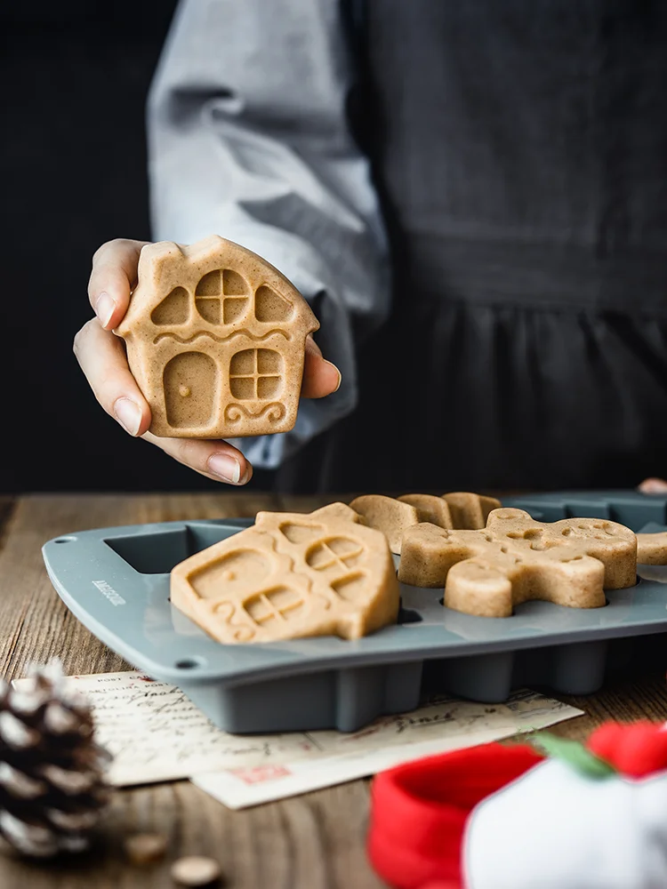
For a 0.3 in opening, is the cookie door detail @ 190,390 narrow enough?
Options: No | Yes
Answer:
No
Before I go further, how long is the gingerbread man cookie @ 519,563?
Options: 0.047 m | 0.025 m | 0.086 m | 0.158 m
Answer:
0.086 m
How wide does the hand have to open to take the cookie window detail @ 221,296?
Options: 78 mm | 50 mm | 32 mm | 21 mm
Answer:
21 mm
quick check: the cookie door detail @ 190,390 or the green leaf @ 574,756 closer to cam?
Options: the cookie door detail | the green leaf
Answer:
the green leaf
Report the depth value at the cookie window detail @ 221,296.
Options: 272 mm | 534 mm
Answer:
534 mm
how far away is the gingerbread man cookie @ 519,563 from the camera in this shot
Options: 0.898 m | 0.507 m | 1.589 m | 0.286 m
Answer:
0.507 m
